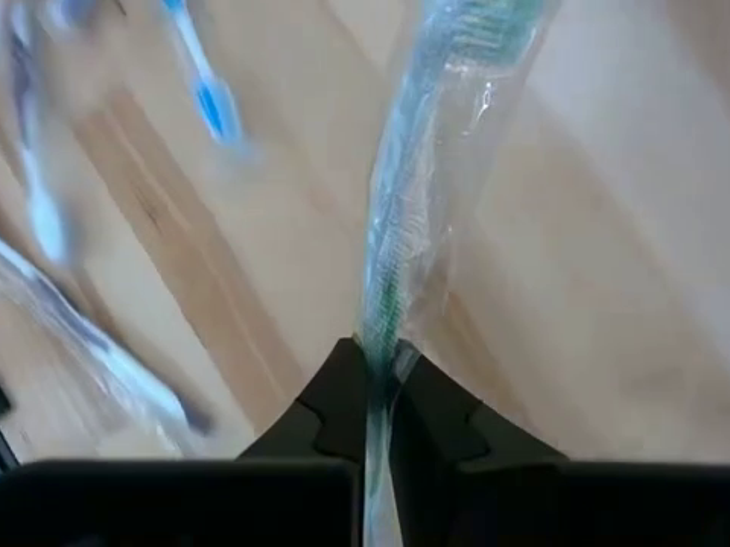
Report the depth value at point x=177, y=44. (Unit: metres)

Roughly 0.215 metres.

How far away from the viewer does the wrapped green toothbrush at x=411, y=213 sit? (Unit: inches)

Roughly 7.8 inches.

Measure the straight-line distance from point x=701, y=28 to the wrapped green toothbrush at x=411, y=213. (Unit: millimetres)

Roughly 114 millimetres.

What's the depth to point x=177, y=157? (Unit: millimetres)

Roughly 219 millimetres.

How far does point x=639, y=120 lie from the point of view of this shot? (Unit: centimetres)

Roughly 18.0 centimetres.

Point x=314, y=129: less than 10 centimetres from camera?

No.

